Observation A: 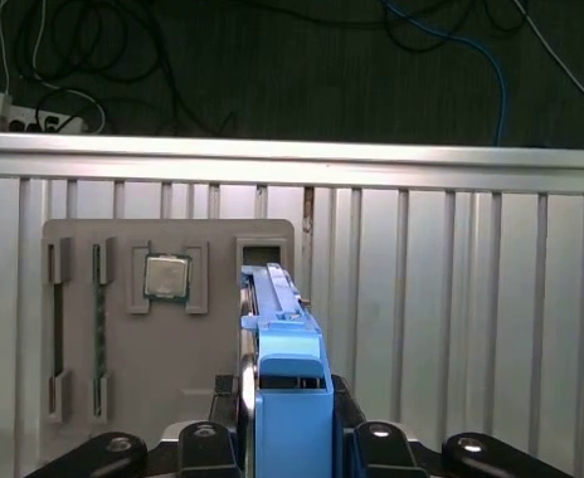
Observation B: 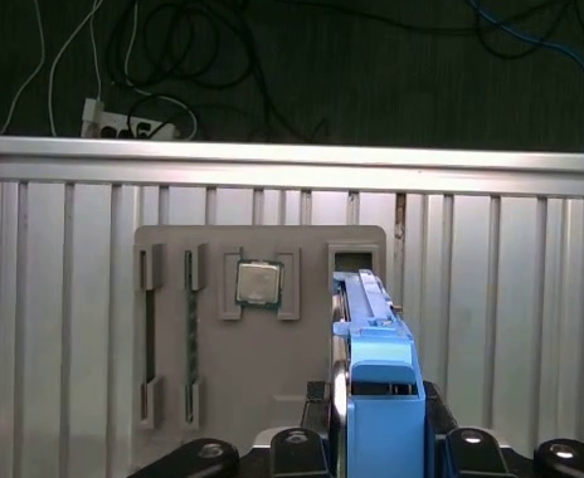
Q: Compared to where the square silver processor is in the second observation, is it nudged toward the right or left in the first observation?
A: left
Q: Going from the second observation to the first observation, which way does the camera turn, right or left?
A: right
